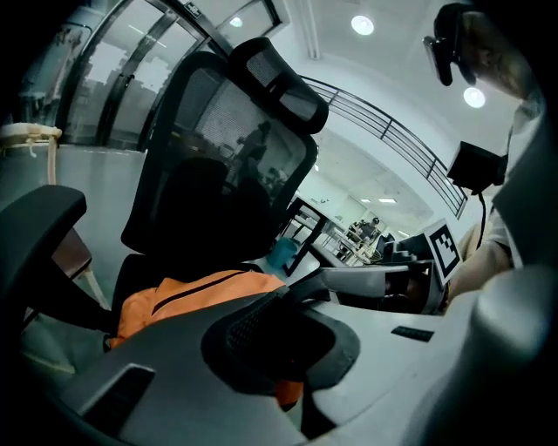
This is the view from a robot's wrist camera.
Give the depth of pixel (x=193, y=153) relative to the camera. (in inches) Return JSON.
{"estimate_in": 10.0}

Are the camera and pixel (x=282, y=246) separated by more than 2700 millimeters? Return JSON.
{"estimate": false}

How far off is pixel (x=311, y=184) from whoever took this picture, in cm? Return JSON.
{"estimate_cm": 603.5}

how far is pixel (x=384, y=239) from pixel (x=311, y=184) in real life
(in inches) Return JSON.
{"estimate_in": 178.0}

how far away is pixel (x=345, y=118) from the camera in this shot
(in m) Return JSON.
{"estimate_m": 2.351}

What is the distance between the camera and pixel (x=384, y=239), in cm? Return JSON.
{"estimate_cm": 208.1}

